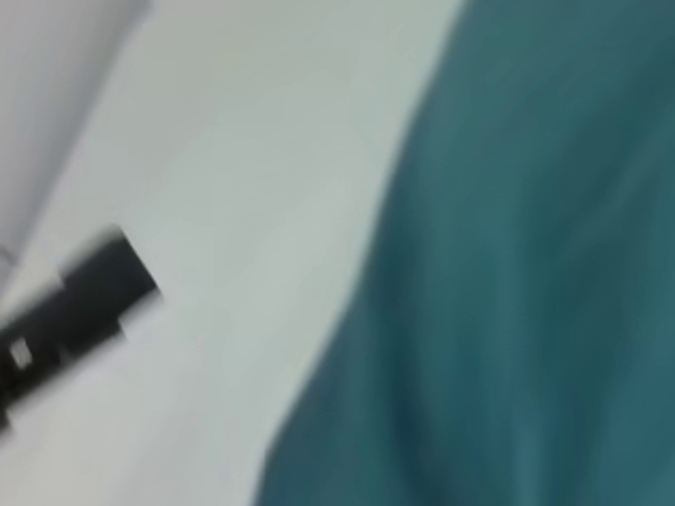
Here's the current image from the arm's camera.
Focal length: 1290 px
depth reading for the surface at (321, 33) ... 58.5 centimeters.
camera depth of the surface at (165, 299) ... 59.7 centimeters.
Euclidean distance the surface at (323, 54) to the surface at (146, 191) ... 16.1 centimeters.
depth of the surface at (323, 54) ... 57.1 centimeters.
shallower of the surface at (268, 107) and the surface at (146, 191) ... The surface at (268, 107).
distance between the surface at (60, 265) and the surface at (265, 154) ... 22.2 centimeters.
